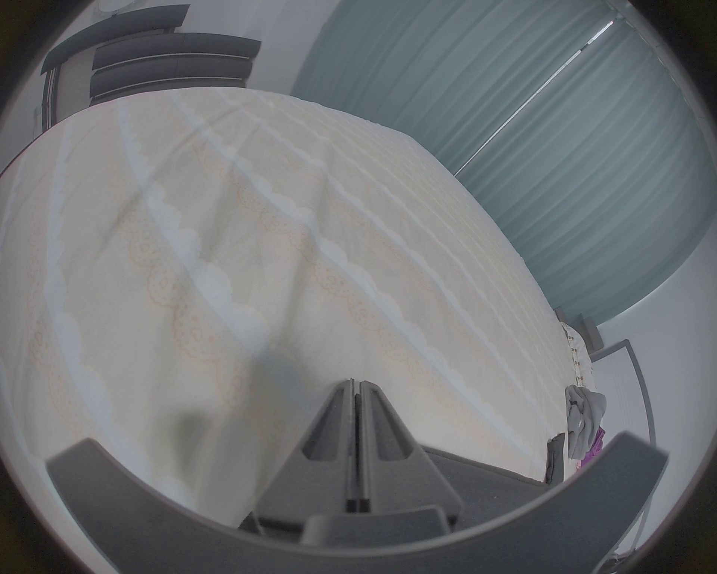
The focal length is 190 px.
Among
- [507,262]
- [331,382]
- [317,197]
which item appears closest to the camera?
[331,382]

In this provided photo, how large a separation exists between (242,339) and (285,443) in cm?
4.9

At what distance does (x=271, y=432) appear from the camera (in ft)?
0.212

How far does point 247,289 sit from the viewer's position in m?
0.089

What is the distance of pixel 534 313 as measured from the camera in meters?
0.424

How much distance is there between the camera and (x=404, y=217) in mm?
220

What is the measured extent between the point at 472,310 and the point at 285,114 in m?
0.381

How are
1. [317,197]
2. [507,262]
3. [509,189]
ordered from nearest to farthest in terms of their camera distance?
1. [317,197]
2. [507,262]
3. [509,189]

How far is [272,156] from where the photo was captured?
0.506ft

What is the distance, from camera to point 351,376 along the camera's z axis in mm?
96

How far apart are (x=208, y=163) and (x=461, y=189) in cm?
89.0

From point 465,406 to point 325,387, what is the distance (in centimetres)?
11.8

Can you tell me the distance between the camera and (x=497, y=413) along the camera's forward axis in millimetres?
143

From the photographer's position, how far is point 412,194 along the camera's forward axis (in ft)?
0.937

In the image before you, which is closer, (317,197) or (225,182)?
(225,182)

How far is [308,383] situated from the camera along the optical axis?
8.3 cm

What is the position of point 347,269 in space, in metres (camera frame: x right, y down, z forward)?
(-0.007, -0.012, 0.131)

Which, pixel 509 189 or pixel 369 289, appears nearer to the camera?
pixel 369 289

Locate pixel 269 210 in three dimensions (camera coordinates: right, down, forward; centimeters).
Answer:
(-6.1, -5.3, 12.1)

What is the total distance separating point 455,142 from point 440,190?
0.954m

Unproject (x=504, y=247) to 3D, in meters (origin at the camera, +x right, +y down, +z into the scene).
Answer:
(0.531, -0.142, 0.594)

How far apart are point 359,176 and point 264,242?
0.551 feet

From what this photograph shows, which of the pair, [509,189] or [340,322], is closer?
[340,322]
